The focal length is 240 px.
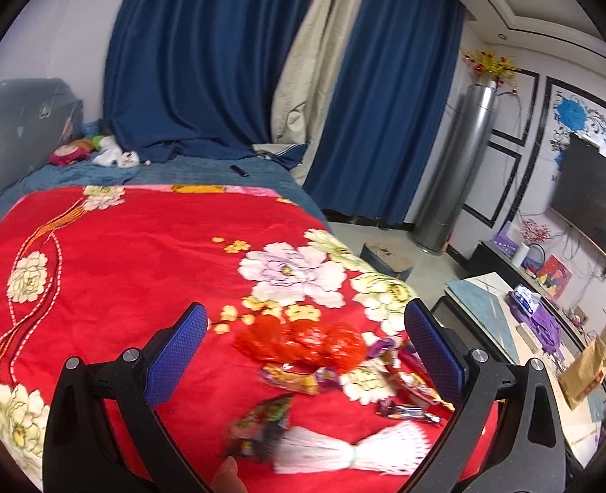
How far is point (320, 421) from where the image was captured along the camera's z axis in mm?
187

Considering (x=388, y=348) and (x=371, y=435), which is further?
(x=388, y=348)

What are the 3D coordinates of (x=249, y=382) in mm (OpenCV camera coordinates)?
(-52, 134, 205)

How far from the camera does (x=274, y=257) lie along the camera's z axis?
0.405m

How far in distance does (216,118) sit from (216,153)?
0.917 feet

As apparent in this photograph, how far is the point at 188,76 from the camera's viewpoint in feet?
3.449

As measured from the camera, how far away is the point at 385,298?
0.373 m

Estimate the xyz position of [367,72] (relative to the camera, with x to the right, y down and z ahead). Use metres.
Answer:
(0.471, -1.266, 1.383)

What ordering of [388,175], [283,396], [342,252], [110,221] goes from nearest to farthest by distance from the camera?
[283,396] < [110,221] < [342,252] < [388,175]

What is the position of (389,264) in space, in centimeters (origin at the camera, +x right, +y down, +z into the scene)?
(47.7, 9.9, 127.2)

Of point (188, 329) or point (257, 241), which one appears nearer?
point (188, 329)

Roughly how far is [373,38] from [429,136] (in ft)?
3.319

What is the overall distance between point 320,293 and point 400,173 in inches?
79.17

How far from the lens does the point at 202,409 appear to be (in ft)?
0.532

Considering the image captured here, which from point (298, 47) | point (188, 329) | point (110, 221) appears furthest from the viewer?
point (298, 47)

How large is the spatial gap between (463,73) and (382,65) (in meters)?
1.156

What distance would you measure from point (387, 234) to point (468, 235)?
3.049 feet

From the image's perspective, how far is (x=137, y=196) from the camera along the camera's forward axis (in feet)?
1.381

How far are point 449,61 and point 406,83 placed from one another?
0.613 metres

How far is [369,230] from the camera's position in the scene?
7.282 ft

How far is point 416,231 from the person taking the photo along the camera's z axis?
2328 millimetres

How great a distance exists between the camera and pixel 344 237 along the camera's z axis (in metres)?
1.942

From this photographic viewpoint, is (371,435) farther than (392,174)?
No
